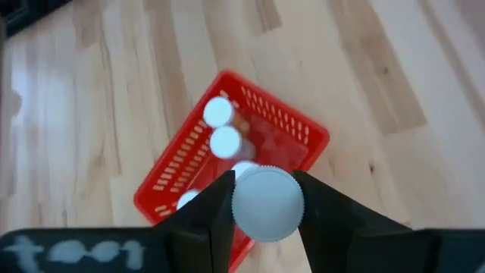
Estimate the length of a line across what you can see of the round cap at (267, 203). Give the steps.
True size ≈ 2.6 cm
Edges: (267, 166), (267, 241)
Size in pixels = 241 - 166 = 75 px
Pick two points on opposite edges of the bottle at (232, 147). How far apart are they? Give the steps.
True size ≈ 2.7 cm
Edges: (232, 127), (232, 158)
Size in pixels = 158 - 127 = 31 px
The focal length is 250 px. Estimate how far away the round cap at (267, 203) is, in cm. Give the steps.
Depth = focal length · true size / size in pixels = 250 · 2.6 / 75 = 8.7 cm
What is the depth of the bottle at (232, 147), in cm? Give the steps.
Depth = focal length · true size / size in pixels = 250 · 2.7 / 31 = 21.8 cm
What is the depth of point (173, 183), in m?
0.246
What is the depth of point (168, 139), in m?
0.294
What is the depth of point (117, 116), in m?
0.325
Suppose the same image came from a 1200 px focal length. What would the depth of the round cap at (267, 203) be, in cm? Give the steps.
Depth = focal length · true size / size in pixels = 1200 · 2.6 / 75 = 41.6 cm
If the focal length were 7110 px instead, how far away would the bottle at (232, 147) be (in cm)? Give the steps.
Depth = focal length · true size / size in pixels = 7110 · 2.7 / 31 = 619.3 cm
